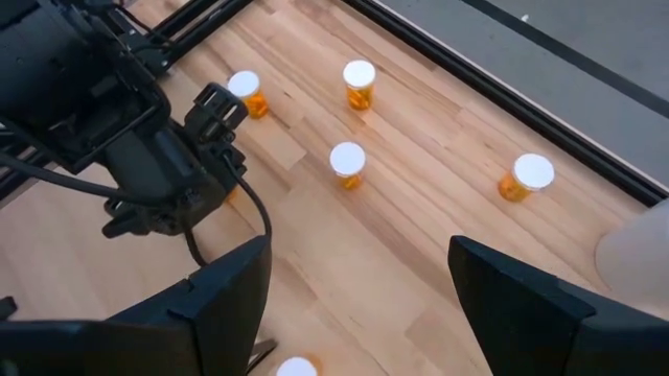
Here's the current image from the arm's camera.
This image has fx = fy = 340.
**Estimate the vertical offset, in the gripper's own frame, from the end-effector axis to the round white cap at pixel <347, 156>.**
2.2 inches down

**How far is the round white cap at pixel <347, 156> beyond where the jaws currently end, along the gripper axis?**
approximately 12.9 inches

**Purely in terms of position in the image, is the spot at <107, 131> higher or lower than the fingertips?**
higher

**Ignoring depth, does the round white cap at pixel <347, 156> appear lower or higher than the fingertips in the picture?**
higher

